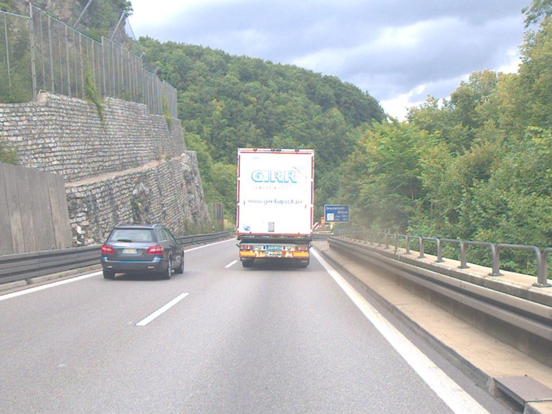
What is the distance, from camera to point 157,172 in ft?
168

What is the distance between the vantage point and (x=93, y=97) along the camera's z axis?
40456 millimetres

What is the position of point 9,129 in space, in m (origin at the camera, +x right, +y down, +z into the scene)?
(-9.09, -2.51, 28.87)

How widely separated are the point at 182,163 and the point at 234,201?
4682 cm

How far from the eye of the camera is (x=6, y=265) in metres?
19.8

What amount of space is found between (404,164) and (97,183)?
71.6 ft

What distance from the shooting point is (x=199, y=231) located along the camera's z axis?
66.1m

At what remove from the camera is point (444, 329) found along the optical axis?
1138 centimetres

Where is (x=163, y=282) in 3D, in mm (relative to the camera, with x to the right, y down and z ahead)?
(-2951, 1866, 22132)

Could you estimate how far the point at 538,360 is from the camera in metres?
8.71

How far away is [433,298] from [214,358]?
654cm

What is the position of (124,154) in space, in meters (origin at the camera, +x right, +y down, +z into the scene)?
(-8.16, -2.69, 45.71)

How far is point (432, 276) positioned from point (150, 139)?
4425 cm

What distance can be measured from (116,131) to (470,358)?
37950mm

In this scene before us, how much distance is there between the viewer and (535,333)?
29.4 feet

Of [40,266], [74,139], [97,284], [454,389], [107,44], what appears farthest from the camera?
[107,44]

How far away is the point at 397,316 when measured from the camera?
14315 mm

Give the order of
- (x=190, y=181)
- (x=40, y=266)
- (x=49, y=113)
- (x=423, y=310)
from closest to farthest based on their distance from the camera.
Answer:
(x=423, y=310)
(x=40, y=266)
(x=49, y=113)
(x=190, y=181)

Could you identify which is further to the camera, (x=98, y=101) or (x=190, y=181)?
(x=190, y=181)

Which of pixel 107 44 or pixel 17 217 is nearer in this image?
pixel 17 217

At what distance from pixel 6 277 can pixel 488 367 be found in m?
14.4

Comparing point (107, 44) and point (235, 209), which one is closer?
point (235, 209)

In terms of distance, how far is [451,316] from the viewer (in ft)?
42.4
